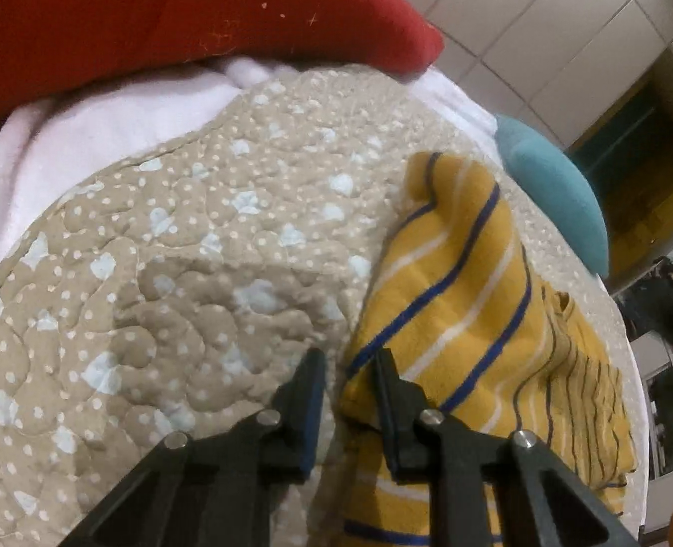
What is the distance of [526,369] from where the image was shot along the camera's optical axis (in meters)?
0.13

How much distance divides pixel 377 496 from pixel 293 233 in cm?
11.8

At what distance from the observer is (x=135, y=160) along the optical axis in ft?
0.37

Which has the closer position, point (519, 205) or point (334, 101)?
point (334, 101)

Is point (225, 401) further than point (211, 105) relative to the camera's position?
No

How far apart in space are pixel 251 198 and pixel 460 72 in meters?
1.93

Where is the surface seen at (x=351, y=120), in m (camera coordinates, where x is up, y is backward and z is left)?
(0.130, -0.239, -0.012)

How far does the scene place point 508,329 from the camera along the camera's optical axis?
0.13 metres

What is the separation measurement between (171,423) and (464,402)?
111mm

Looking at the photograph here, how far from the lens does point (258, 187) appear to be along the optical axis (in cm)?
14.5

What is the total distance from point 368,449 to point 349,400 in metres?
0.02

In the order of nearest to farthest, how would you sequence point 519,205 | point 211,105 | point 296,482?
point 296,482
point 211,105
point 519,205

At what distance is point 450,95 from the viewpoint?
758mm

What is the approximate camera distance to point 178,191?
0.12 meters

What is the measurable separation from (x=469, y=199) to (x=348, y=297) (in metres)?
0.08

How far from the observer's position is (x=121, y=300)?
85 millimetres

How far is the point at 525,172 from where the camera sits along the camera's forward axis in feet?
1.77

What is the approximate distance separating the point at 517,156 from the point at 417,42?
309 millimetres

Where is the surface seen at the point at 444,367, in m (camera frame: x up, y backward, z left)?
(-0.039, -0.117, -0.044)

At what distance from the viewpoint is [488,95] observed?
4.897 feet

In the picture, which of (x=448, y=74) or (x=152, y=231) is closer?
(x=152, y=231)

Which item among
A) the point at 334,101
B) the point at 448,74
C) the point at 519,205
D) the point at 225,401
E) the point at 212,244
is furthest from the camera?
the point at 448,74

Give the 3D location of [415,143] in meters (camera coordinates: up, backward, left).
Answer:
(0.136, -0.294, -0.082)
